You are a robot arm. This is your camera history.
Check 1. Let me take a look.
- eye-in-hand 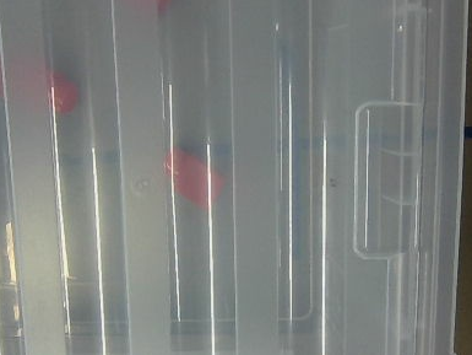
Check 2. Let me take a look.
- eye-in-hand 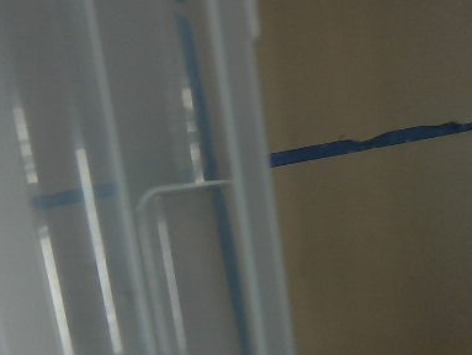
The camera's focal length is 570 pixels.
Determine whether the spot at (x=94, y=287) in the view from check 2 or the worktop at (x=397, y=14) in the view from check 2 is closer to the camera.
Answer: worktop at (x=397, y=14) in the view from check 2
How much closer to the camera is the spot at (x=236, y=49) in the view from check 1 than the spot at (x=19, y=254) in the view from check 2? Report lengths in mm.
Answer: 120
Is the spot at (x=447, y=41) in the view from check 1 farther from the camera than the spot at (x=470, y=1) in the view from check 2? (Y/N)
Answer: N
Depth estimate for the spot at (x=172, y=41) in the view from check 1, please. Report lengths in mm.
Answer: 321
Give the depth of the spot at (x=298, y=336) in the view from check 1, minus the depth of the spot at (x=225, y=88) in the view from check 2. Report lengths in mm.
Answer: -55
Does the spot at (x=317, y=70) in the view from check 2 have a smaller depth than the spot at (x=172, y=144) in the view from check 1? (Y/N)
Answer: N
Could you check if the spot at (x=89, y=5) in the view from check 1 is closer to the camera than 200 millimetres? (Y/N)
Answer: N
